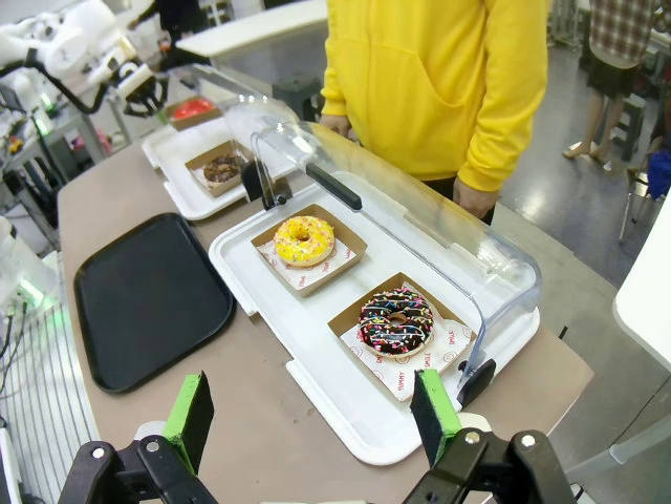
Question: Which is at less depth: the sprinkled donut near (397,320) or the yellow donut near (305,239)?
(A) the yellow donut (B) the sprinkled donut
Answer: (B) the sprinkled donut

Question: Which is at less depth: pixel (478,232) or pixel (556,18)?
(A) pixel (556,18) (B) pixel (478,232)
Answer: (B) pixel (478,232)

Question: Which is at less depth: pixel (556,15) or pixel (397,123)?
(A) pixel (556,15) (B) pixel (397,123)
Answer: (B) pixel (397,123)

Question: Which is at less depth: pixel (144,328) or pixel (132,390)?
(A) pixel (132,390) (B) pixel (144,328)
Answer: (A) pixel (132,390)

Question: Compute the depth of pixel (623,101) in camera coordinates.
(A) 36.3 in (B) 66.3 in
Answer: (B) 66.3 in

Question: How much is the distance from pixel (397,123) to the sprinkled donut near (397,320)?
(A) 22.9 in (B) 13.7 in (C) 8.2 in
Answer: (B) 13.7 in

